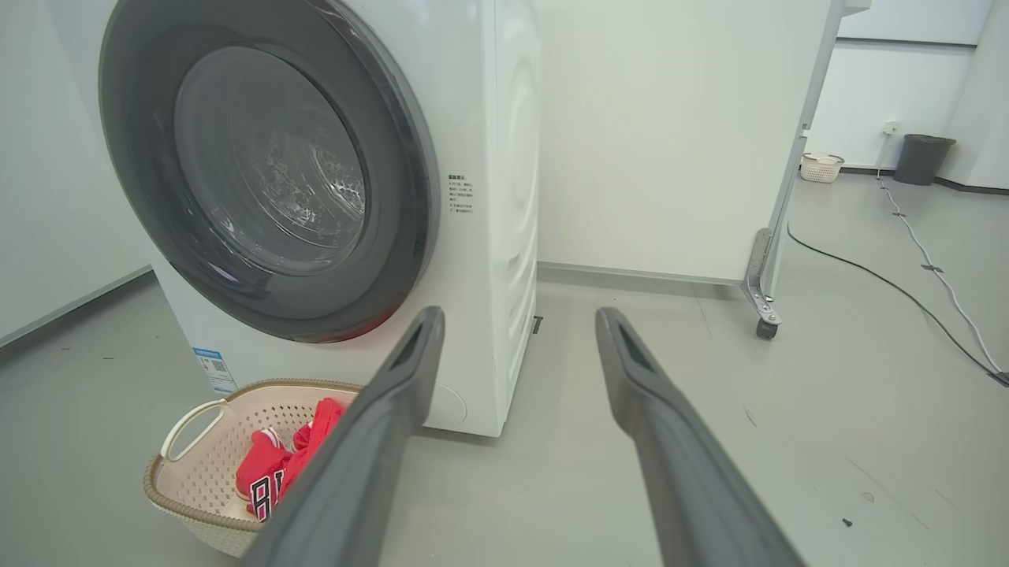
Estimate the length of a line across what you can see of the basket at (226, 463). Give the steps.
Physical span ≈ 22.9 cm
Endpoints: (183, 524), (286, 380)
Span in the image = sqrt((286 - 183)^2 + (524 - 380)^2) = 177 px
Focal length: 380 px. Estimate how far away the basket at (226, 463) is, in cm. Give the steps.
Distance from the camera = focal length * physical span / span in the image = 380 * 22.9 / 177 = 49.2 cm
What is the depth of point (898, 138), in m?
2.33
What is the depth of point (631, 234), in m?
1.07
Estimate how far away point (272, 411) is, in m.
0.61
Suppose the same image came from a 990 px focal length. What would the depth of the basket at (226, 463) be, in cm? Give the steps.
Distance from the camera = focal length * physical span / span in the image = 990 * 22.9 / 177 = 128.1 cm
